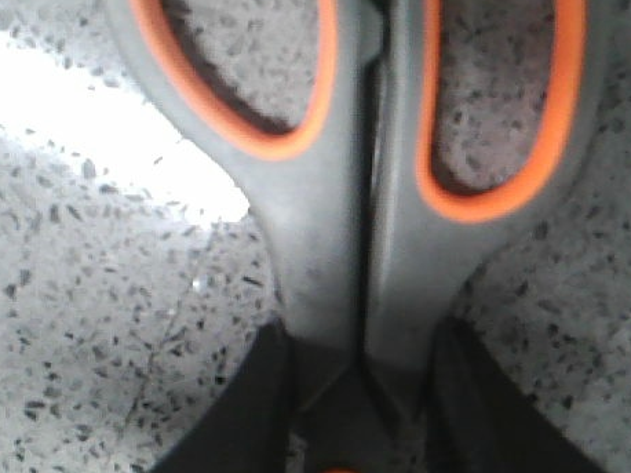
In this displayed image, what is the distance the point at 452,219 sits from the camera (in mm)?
102

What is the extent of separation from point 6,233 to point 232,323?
0.038 m

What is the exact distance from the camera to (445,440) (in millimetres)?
97

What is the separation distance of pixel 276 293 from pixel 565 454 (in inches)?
2.16

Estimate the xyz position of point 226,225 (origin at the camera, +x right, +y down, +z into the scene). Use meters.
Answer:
(-0.014, -0.002, 0.111)

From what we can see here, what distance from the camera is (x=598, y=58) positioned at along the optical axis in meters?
0.095

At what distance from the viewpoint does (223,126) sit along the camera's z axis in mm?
102

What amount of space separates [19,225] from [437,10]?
0.240ft

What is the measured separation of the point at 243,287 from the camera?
0.115 meters

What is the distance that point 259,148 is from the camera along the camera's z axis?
10.2cm

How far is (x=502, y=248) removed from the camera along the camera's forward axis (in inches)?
4.46

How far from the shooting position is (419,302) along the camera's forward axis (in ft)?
0.349

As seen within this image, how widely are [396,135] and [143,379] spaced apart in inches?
2.36

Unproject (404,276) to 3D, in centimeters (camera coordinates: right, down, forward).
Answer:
(1.4, 0.6, 10.5)

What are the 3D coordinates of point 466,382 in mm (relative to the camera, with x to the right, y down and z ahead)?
(20, 20, 92)

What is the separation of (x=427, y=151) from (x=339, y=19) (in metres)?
0.024

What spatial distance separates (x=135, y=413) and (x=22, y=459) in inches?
0.84

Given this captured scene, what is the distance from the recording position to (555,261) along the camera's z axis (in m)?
0.113
